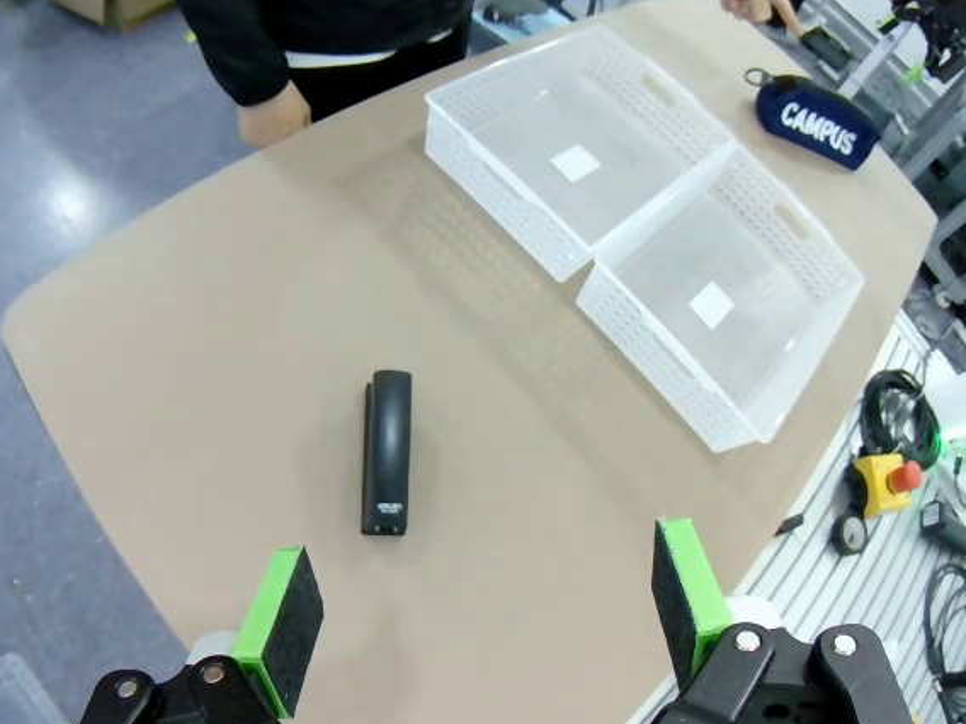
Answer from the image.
In the real world, the longest dimension of the stapler at column 386, row 456 is about 115 millimetres.
Along the camera's viewing axis, the stapler at column 386, row 456 is 420 millimetres out.
